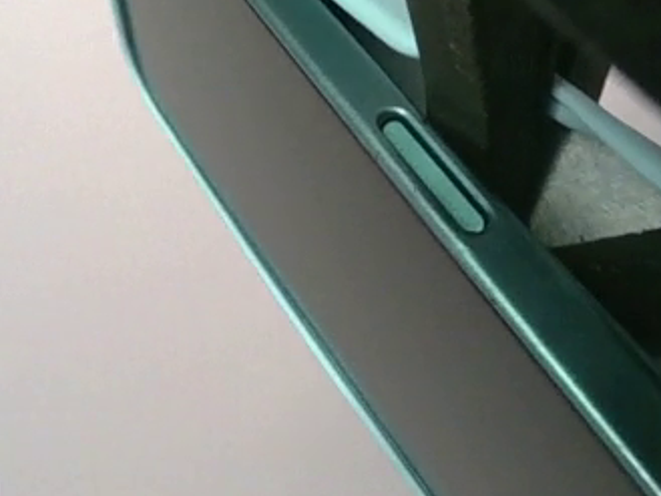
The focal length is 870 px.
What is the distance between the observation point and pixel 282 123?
4.62 inches

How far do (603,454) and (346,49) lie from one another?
0.169 feet

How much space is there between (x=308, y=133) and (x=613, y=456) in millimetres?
53

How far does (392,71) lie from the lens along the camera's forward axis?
10.0 centimetres

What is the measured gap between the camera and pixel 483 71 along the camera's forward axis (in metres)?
0.077

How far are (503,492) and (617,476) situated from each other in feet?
0.113

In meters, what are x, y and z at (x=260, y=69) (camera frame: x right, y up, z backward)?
(-0.009, 0.024, -0.114)

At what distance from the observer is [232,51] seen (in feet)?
0.402

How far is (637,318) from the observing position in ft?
0.293

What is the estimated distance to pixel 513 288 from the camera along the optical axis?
0.088m

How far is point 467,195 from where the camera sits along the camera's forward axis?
0.092 meters

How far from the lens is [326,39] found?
10.1 cm

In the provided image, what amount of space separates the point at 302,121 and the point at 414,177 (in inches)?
0.91

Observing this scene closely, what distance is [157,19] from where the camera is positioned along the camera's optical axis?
148 mm

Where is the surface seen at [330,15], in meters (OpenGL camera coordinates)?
(0.000, 0.028, -0.103)

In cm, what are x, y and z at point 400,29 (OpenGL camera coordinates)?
(0.8, 2.4, -9.5)
